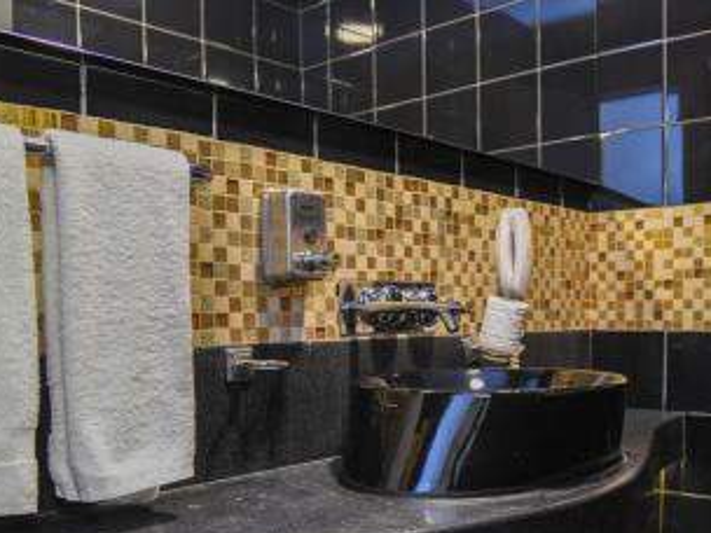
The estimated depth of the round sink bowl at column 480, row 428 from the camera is 1.43 metres.
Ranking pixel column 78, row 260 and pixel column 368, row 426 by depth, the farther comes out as pixel column 368, row 426.
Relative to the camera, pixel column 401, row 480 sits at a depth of 1.45 metres.
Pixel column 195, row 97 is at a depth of 1.53 metres.
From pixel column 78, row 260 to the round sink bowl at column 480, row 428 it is 0.61 metres.
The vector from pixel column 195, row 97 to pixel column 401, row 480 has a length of 0.69 metres.
